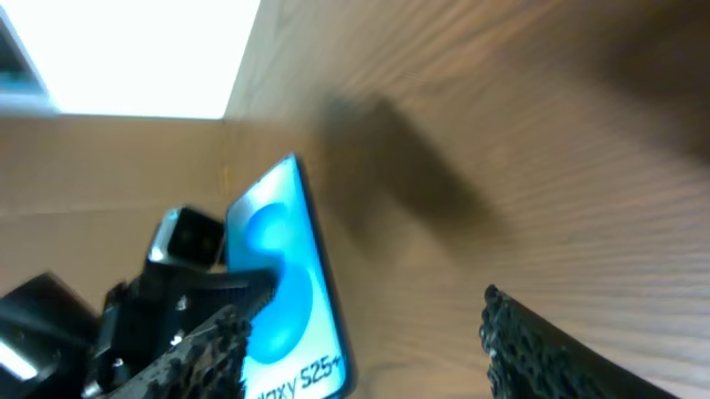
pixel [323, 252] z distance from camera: 202 millimetres
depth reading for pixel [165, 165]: 862 millimetres
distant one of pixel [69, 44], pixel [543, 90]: Pixel [69, 44]
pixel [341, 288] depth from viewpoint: 376 millimetres
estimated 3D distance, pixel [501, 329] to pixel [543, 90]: 136 millimetres
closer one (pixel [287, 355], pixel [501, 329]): Pixel [501, 329]
